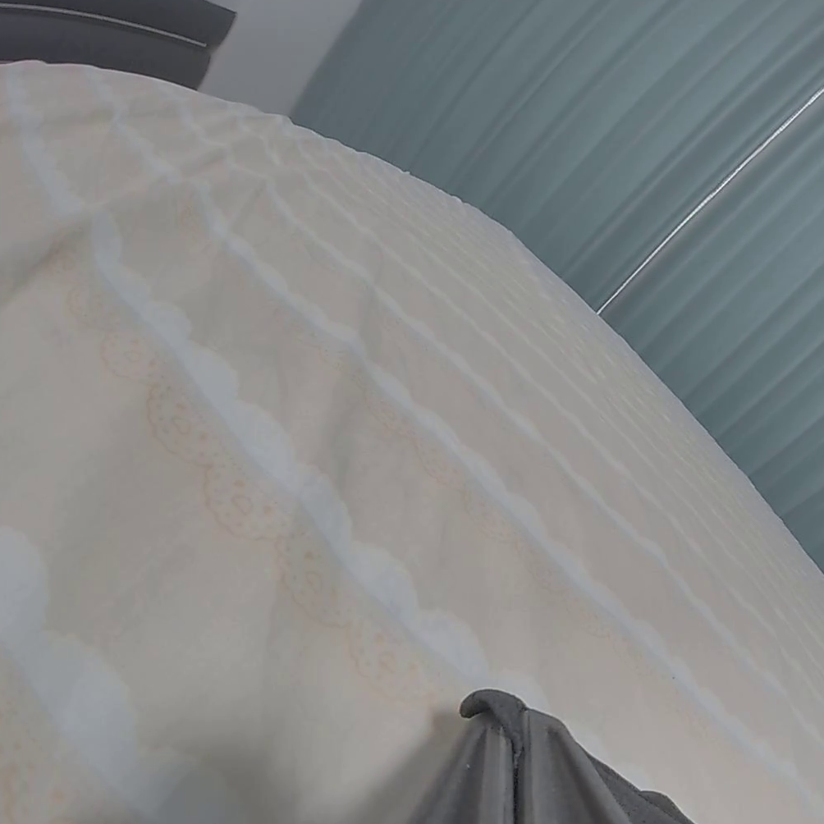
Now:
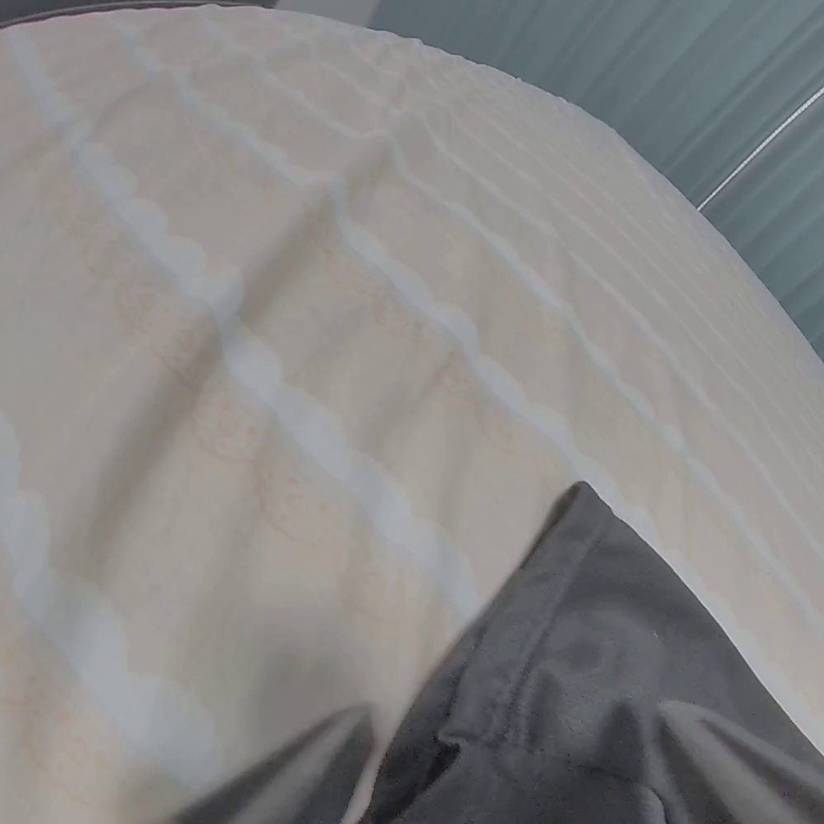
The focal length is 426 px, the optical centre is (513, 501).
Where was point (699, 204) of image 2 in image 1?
[599, 302]
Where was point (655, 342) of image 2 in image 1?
[507, 503]
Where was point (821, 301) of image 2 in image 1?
[729, 393]
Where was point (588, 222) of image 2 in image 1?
[432, 319]
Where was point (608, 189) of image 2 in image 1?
[483, 282]
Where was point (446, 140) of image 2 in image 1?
[232, 213]
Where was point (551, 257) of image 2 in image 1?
[329, 377]
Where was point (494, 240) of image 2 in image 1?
[211, 359]
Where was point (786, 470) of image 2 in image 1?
[718, 648]
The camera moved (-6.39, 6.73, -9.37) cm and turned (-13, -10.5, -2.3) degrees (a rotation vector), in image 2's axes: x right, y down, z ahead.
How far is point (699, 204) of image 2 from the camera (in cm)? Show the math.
Same point in image 1: (599, 302)
Lens distortion: too large to triangulate
Depth ≈ 119.8 cm
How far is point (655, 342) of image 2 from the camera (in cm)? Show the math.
Same point in image 1: (507, 503)
Lens distortion: too large to triangulate
Depth ≈ 26.6 cm
